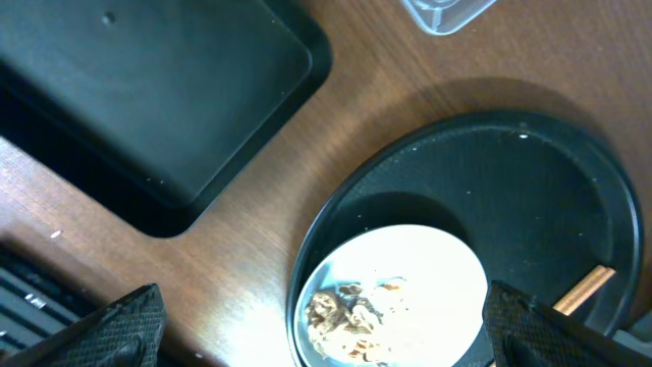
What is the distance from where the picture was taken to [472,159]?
297 millimetres

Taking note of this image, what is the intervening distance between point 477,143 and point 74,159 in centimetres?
32.0

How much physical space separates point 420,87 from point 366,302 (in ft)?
0.649

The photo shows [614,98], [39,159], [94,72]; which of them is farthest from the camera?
[614,98]

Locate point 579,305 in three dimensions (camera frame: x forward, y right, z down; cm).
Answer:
(36.1, 27.8, 13.4)

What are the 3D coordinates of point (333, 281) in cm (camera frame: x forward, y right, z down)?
(30.4, 0.6, 9.0)

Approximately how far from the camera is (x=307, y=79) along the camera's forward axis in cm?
25.3

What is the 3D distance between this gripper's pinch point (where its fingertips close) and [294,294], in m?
0.207

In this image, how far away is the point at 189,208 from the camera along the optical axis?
266 millimetres

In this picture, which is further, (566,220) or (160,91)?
(566,220)

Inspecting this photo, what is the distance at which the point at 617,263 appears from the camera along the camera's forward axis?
0.348 metres

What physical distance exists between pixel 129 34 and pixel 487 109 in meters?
0.288

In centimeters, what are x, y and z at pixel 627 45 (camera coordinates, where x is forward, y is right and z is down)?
(29.1, 26.7, -12.3)

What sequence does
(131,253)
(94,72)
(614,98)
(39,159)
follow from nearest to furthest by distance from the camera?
(39,159), (94,72), (131,253), (614,98)

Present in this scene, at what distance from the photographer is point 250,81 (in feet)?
0.821

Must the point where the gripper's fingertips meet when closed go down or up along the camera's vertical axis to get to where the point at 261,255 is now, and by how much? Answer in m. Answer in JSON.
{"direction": "down", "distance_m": 0.030}

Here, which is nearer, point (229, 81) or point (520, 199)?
point (229, 81)

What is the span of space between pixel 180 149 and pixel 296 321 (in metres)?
0.178

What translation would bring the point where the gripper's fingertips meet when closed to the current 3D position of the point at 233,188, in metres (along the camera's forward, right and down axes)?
(0.179, -0.076, -0.031)

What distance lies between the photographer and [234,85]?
0.249 meters

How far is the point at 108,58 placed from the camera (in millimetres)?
233

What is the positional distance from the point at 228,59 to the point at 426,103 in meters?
0.162

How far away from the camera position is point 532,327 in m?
0.074

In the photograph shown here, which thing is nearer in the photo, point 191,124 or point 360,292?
point 191,124

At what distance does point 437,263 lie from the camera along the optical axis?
31.3cm

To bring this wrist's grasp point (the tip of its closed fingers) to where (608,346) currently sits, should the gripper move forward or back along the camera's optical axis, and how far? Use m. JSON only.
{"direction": "back", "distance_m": 0.036}

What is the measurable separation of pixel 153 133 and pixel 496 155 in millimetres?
291
